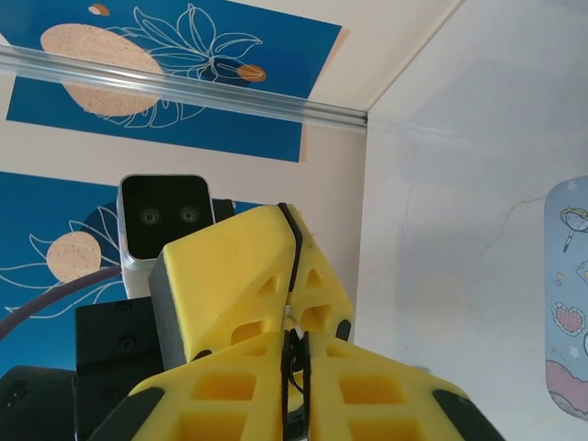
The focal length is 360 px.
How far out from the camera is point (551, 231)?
0.700 ft

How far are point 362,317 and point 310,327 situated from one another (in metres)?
0.61

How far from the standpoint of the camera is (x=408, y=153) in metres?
0.58

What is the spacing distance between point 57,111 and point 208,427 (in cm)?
88.7

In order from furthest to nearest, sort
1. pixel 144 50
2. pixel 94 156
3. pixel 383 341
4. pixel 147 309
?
pixel 94 156
pixel 144 50
pixel 383 341
pixel 147 309

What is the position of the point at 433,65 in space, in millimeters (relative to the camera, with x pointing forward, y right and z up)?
(534, 210, 231)

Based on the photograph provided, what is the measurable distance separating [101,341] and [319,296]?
8.7 cm

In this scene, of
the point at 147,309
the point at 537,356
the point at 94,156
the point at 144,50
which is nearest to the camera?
the point at 147,309

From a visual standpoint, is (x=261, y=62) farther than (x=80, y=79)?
No

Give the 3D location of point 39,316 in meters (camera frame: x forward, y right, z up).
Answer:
(0.687, -0.487, -0.185)

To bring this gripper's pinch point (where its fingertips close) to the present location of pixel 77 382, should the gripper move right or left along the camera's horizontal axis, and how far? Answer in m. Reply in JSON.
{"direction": "left", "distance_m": 0.074}

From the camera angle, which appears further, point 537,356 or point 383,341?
point 383,341

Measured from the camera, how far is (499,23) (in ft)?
1.31

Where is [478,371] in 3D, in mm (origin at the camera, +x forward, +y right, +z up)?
(362, 188, -153)

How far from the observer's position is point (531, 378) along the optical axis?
0.30m

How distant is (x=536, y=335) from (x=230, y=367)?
0.32 metres

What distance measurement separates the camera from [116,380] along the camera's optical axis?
0.415ft

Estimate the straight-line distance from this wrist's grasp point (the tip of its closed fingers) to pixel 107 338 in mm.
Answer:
79

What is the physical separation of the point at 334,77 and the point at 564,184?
59.2 cm

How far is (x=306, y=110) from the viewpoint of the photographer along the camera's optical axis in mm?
839

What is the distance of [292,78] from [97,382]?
2.364ft

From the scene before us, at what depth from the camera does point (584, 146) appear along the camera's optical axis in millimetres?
280

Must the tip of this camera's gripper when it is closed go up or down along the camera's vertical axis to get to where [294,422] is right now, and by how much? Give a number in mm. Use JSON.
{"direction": "down", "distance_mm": 36}

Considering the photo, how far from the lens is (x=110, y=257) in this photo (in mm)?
728

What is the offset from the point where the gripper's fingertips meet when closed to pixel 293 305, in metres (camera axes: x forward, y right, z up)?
(0.000, -0.001, 0.011)

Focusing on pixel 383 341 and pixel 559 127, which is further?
pixel 383 341

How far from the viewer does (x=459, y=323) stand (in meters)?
0.40
